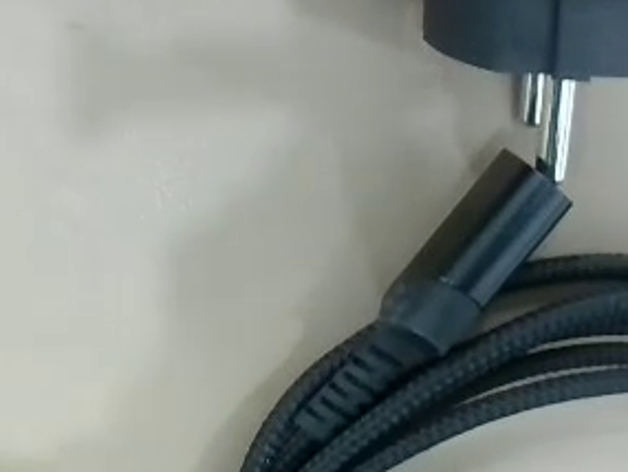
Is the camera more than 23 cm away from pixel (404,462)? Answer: no
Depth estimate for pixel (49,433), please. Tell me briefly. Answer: From the lens, pixel (49,433) is about 13.3 cm away.
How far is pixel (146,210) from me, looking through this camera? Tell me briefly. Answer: In this image, the depth of pixel (146,210) is roughly 12.6 cm.
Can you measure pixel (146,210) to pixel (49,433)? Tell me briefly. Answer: The segment joining pixel (146,210) and pixel (49,433) has a length of 4.4 cm.
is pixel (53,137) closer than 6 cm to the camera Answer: no
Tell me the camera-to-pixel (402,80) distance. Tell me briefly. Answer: From the lens, pixel (402,80) is about 12.6 cm away.
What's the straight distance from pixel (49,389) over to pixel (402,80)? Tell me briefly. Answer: The straight-line distance between pixel (49,389) and pixel (402,80) is 7.8 cm.
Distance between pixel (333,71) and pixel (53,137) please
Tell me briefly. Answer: The distance from pixel (333,71) to pixel (53,137) is 4.5 cm.
